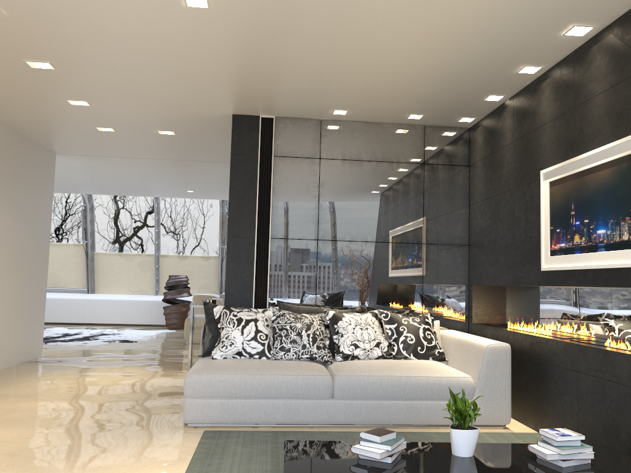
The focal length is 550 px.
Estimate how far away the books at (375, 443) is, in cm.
301.3
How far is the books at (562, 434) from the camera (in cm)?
305.1
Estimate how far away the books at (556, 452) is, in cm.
303.6
